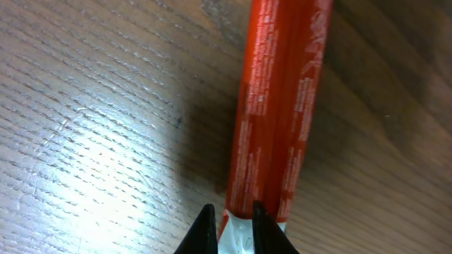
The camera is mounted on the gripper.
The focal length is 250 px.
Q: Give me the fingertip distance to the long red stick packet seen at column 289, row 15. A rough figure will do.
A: 0.08 metres
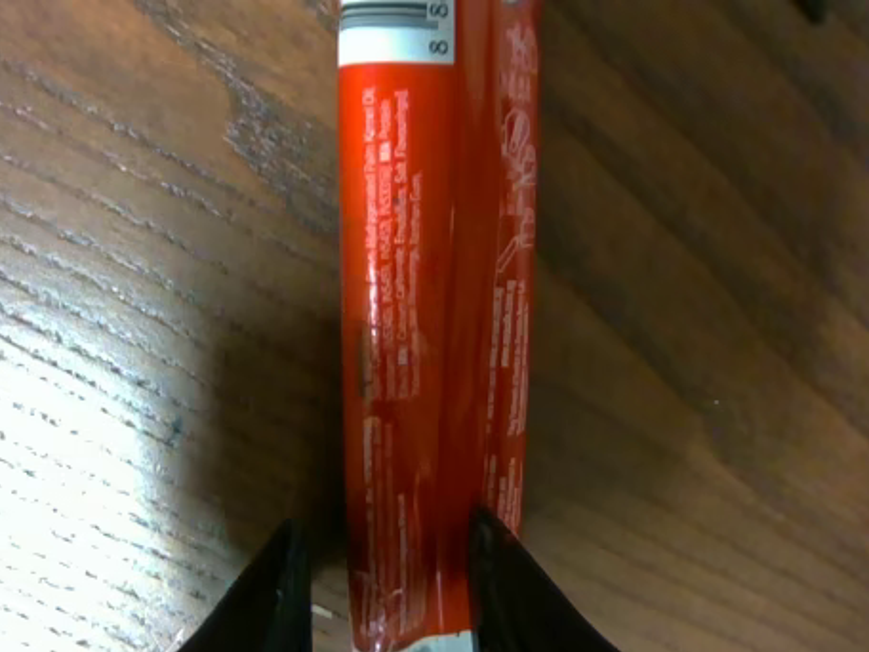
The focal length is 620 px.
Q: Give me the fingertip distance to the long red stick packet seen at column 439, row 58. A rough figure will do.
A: 0.07 metres
